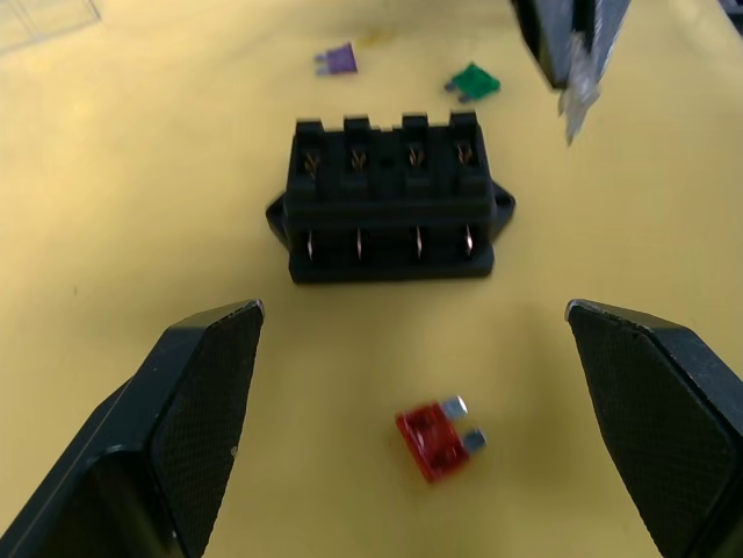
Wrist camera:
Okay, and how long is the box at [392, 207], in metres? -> 0.08 m
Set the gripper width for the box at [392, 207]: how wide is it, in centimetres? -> 5 cm
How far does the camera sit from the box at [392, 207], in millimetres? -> 131 mm
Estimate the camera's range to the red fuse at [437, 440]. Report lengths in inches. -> 4 in
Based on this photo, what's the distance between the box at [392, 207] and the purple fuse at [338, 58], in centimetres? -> 11 cm
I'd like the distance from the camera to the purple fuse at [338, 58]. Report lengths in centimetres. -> 21 cm
